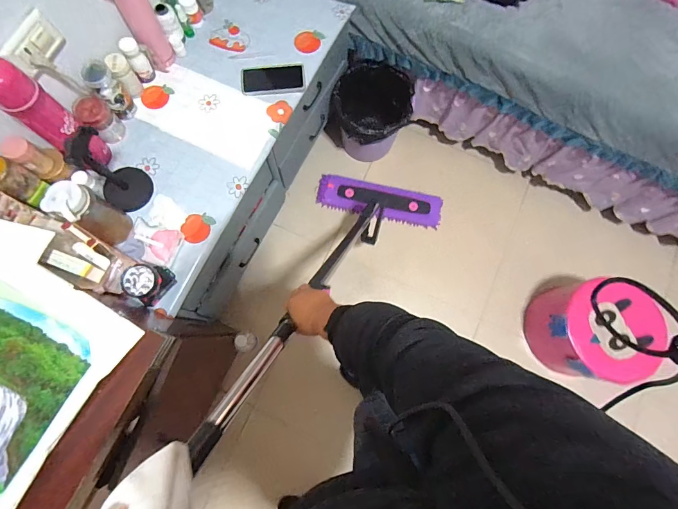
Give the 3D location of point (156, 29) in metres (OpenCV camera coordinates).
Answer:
(-0.447, -0.551, 0.889)

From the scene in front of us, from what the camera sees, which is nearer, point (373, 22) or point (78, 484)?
point (78, 484)

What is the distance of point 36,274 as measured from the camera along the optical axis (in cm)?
61.8

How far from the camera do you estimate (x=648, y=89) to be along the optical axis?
3.210ft

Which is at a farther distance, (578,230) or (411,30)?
(578,230)

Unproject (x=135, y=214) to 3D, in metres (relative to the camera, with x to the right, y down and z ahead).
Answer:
(-0.485, -0.094, 0.865)

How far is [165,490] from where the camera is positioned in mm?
299

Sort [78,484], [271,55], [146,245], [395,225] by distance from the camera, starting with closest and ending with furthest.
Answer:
[78,484] → [146,245] → [271,55] → [395,225]

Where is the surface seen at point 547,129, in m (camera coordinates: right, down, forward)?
(0.659, -0.395, 1.146)

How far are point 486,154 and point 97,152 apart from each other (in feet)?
4.284

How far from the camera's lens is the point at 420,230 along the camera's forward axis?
1.418 meters

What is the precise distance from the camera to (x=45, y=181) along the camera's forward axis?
0.803 meters

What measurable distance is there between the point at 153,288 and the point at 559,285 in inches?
50.51

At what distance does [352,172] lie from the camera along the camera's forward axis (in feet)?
4.798

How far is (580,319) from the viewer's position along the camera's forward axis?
43.54 inches

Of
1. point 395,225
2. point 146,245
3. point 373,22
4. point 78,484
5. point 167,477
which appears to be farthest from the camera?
point 395,225

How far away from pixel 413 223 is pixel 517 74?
1.922 feet

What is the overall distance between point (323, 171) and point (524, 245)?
90.1 centimetres

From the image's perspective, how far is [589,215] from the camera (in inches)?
56.10

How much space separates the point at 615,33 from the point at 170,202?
1.286 meters

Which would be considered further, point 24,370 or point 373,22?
point 373,22

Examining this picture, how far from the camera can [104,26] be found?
839mm

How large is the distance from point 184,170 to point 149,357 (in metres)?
0.496
